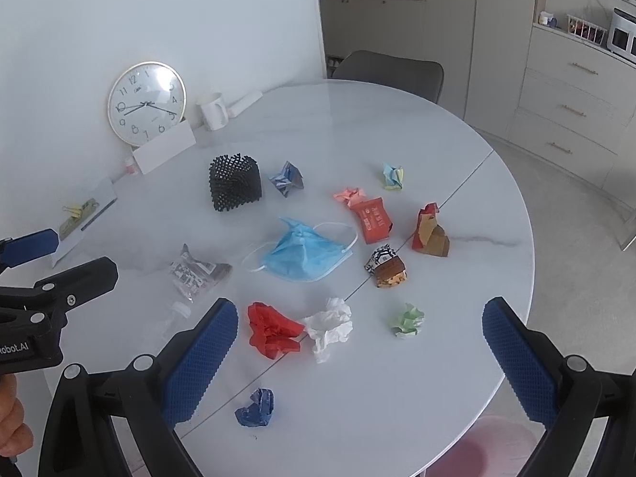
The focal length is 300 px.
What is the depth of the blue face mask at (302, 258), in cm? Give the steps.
Real size ≈ 8.4 cm
Edge pixels: (300, 281), (305, 225)
Apparent size = √((305 - 300)² + (281 - 225)²) = 56 px
Depth = focal length × real size / apparent size = 300 × 8.4 / 56 = 45.0 cm
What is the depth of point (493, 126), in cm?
198.4
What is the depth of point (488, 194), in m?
0.550
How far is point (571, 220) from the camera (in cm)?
144.5
